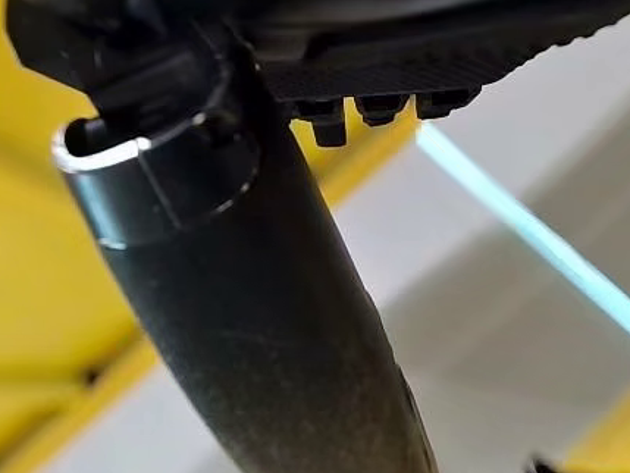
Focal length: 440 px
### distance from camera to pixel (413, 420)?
9 cm

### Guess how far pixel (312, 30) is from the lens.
6 cm

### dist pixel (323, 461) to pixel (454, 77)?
7 cm

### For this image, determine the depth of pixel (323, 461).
8 cm

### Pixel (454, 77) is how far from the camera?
7 cm

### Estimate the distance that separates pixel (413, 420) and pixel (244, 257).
5 cm

